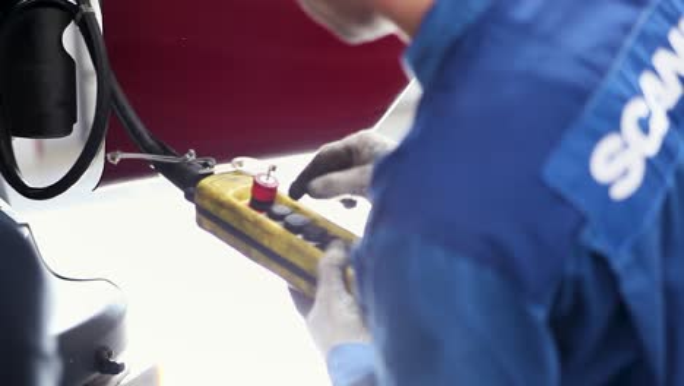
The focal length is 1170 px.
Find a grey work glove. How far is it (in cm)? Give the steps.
Location: (335, 304)
Edges: (326, 356), (332, 243)
Size in the image = √((332 - 326)² + (356 - 243)²) = 113 px
Actual size ≈ 12.5 cm
Distance from the camera = focal length · actual size / size in the image = 1170 · 12.5 / 113 = 129.4 cm
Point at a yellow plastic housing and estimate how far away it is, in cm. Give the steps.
Location: (262, 230)
Edges: (198, 189), (350, 282)
Size in the image = √((350 - 198)² + (282 - 189)²) = 178 px
Actual size ≈ 21.8 cm
Distance from the camera = focal length · actual size / size in the image = 1170 · 21.8 / 178 = 143.3 cm
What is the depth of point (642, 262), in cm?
97.0
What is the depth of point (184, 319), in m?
1.654
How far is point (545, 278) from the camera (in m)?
0.948
